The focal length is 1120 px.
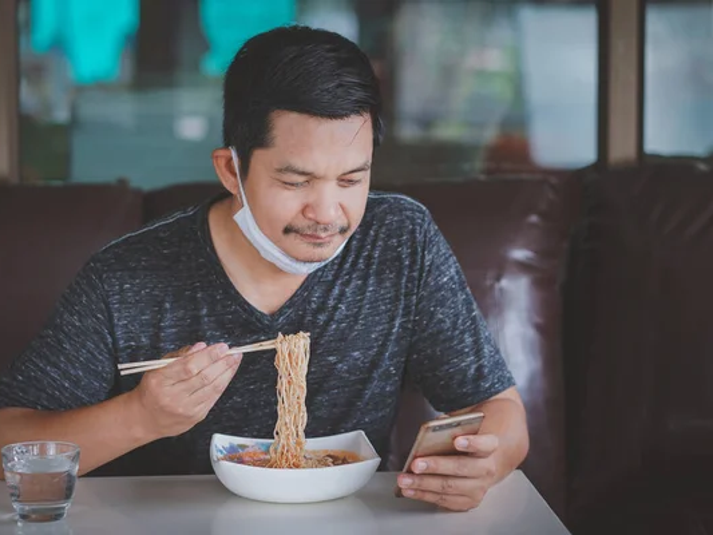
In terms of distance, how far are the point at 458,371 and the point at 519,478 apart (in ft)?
1.16

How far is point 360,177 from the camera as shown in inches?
74.2

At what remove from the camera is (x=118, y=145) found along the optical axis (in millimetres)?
3840

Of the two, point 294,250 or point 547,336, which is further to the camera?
point 547,336

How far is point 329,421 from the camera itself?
2.13 meters

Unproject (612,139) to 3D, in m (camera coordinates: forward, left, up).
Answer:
(3.06, -0.70, 0.35)

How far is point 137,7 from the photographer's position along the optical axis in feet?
12.7

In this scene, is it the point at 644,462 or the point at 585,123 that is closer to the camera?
the point at 644,462

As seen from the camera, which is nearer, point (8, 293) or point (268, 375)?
point (268, 375)

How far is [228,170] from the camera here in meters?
2.03

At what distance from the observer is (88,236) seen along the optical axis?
2.58m

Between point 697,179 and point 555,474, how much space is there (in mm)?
757

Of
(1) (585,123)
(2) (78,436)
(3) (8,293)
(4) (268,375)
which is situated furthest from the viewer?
(1) (585,123)

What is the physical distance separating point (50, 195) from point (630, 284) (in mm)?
1355

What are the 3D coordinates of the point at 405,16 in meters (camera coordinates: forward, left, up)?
(3.95, -0.17, 0.88)

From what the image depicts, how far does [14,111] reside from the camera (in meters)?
3.09

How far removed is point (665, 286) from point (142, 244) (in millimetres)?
1140

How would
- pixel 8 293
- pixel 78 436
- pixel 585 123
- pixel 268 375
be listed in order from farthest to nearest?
pixel 585 123 > pixel 8 293 > pixel 268 375 > pixel 78 436

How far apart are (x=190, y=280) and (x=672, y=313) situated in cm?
106

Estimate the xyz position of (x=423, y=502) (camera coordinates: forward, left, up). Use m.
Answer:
(1.64, -0.10, -0.34)

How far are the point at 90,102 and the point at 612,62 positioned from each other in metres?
1.80

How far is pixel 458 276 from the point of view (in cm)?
220

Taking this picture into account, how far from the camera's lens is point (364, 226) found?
2.20 meters
